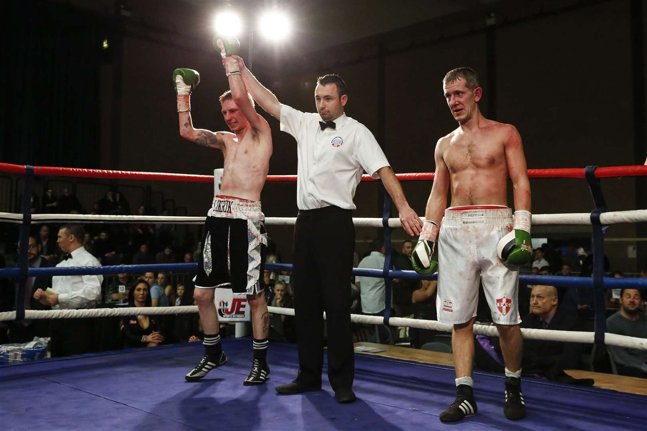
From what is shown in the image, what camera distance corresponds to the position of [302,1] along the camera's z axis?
9609 mm

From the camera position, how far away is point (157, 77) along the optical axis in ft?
33.0

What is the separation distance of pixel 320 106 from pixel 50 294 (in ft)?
7.30

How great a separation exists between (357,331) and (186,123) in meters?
2.93

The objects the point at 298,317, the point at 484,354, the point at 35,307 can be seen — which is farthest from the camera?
the point at 35,307

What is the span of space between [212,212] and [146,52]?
27.0ft

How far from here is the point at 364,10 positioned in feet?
33.4

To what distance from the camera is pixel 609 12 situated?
8.65 metres

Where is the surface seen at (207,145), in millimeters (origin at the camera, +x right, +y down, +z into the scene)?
(-551, -333, 2701)

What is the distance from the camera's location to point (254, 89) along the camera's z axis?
2.41m

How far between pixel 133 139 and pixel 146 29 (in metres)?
1.91

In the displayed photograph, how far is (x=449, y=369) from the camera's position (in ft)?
8.55

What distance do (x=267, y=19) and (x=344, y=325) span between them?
225 inches

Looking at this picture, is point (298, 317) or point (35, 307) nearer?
point (298, 317)

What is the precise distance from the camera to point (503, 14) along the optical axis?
378 inches

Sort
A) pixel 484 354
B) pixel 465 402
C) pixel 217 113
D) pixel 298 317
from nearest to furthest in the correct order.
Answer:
pixel 465 402 < pixel 298 317 < pixel 484 354 < pixel 217 113

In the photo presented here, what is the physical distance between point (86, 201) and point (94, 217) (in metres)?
7.08

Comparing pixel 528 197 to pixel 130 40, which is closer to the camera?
pixel 528 197

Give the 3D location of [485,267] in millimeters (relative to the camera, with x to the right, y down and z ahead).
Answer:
(568, 185, 2008)

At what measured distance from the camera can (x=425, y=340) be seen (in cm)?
388

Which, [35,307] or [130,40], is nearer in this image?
[35,307]

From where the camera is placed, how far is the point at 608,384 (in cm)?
236

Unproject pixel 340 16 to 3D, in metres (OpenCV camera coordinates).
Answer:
(0.32, -3.65, 10.48)
